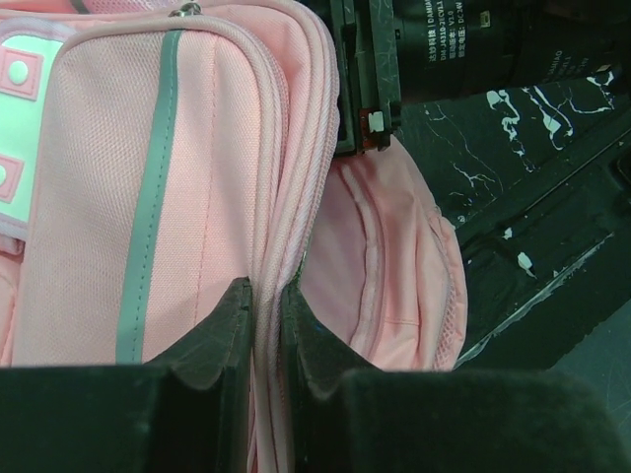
Is it the spot at (39, 86) or the spot at (245, 118) that's farther from the camera? the spot at (39, 86)
Please determine whether the spot at (396, 158) is closer to the camera than the spot at (285, 214). Yes or no? no
Say the depth of the spot at (625, 387). 40.0 cm
